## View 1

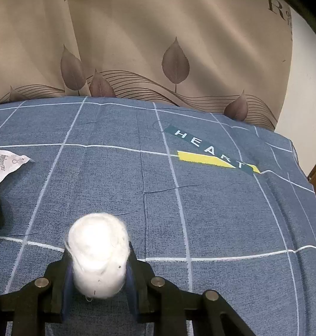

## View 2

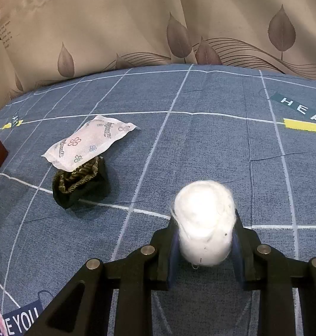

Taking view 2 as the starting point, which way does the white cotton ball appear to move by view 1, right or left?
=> left
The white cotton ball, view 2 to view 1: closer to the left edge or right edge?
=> left edge
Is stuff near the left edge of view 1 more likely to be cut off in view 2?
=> no
